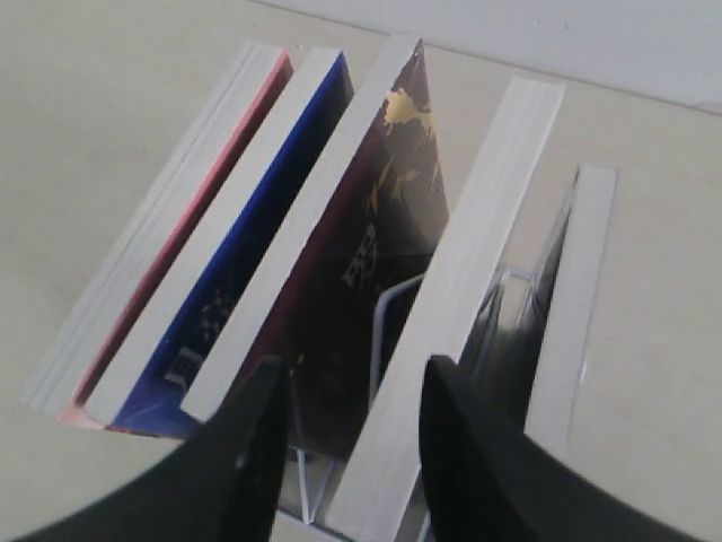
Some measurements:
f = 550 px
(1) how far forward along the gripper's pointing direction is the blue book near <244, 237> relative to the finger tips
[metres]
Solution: That'd be 0.074 metres.
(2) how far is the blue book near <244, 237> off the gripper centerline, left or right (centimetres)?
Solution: 3.7 centimetres to the left to line up with the blue book near <244, 237>.
